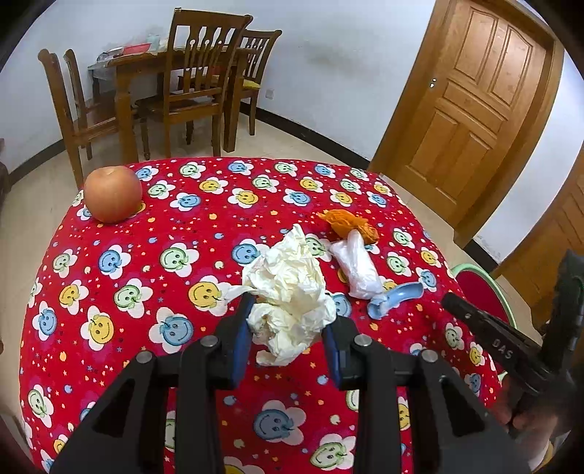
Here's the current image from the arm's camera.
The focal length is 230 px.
point <373, 357> depth - 0.065 m
point <145, 265> depth - 0.182 m
point <422, 281> depth - 0.246 m
point <296, 88> depth - 1.577 m
point <113, 354> depth - 0.120 m
point <262, 399> depth - 0.134 m
